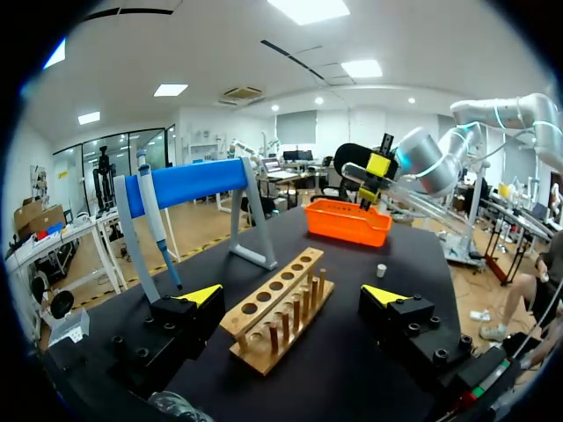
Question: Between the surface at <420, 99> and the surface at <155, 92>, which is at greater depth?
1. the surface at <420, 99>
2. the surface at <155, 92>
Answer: 1

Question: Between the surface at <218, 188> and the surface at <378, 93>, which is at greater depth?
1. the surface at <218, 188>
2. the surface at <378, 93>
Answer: 2

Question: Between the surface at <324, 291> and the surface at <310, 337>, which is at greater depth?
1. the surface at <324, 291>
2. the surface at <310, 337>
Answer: 1

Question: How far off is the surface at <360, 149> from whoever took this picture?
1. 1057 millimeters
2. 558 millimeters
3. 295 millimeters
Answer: 3

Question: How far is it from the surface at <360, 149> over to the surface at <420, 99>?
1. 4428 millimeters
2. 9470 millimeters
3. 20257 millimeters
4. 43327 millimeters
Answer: 1

